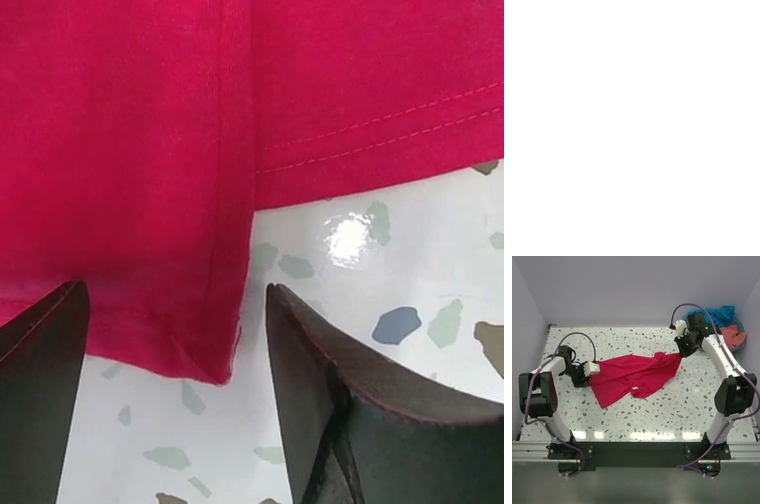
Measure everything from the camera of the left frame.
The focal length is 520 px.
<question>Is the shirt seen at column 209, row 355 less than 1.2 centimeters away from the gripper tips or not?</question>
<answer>No.</answer>
